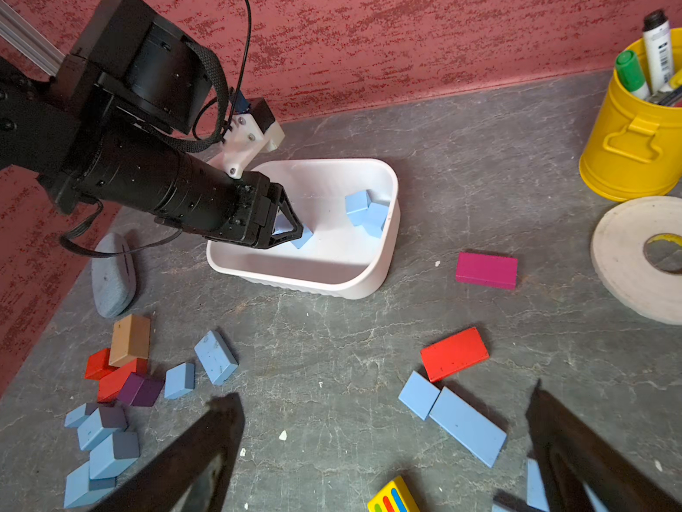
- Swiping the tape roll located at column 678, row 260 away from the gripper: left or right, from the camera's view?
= right
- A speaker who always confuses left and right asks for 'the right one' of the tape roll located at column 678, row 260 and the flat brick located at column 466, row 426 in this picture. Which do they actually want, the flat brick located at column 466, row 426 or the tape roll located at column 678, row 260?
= the flat brick
